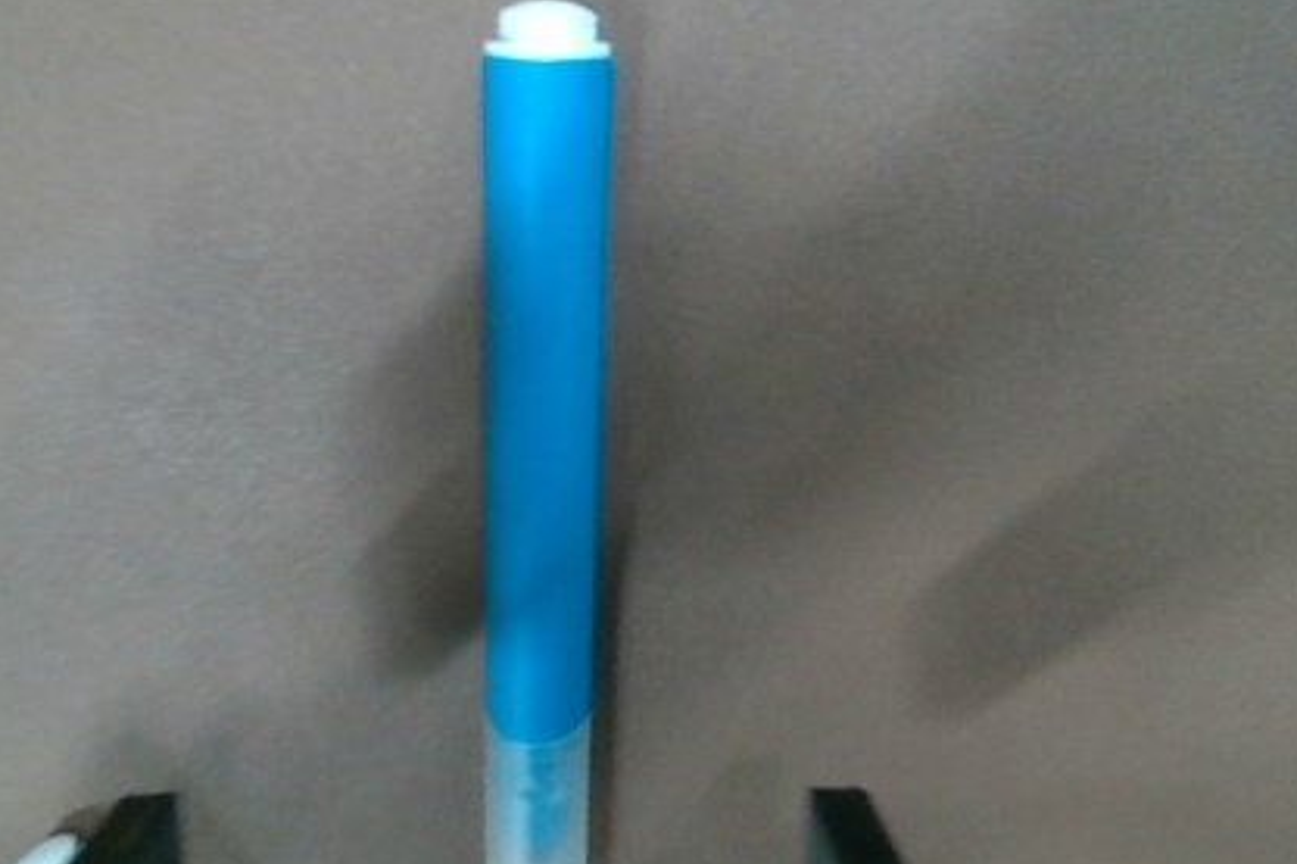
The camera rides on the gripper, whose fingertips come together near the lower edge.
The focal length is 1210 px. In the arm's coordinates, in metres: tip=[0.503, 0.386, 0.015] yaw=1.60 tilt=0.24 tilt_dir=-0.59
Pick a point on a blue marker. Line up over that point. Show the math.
Blue marker: pixel (550, 76)
Where the gripper would land: (508, 781)
Offset right in the picture ≈ 0.008 m
Offset up in the picture ≈ 0.099 m
Picture right, in the arm's axes = (cos(yaw), sin(yaw)) = (cos(1.60), sin(1.60)) = (-0.029, 1.000)
Picture up, in the arm's axes = (-sin(yaw), cos(yaw)) = (-1.000, -0.029)
Move = offset right × picture right + offset up × picture up = 0.008 × (-0.029, 1.000) + 0.099 × (-1.000, -0.029) = (-0.099, 0.005) m
Goal = tip + move = (0.503, 0.386) + (-0.099, 0.005) = (0.404, 0.391) m
Length of the move = √((-0.099)² + 0.005²) = 0.099 m
Lined up before moving (within 0.02 m)? 0.099 ≥ 0.02, so no
